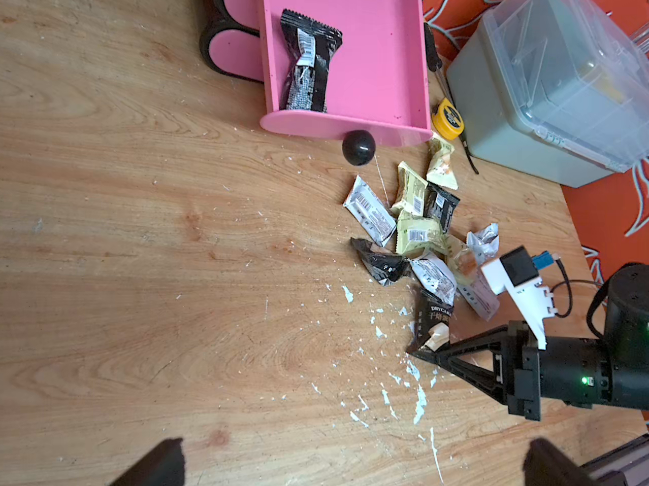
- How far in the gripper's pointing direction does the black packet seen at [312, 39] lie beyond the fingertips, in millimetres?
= 276
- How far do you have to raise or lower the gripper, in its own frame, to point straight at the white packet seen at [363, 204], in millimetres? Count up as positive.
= -40
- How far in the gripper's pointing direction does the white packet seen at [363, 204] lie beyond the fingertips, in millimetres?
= 332
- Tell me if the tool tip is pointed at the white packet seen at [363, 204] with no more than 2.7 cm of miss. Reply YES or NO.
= NO
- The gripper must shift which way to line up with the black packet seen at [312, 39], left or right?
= left
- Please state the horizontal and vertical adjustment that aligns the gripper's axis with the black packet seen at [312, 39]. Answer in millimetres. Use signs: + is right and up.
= [-32, 115]
